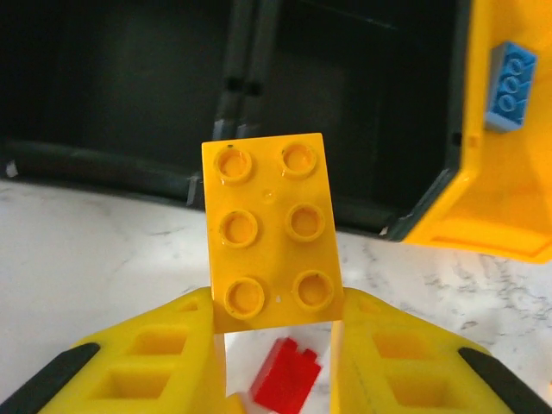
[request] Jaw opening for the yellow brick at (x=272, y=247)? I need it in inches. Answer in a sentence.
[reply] A gripper closing on the yellow brick at (x=272, y=247) needs an opening of about 1.3 inches.
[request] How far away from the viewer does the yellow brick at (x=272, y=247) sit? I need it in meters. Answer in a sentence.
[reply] The yellow brick at (x=272, y=247) sits 0.085 meters from the camera.
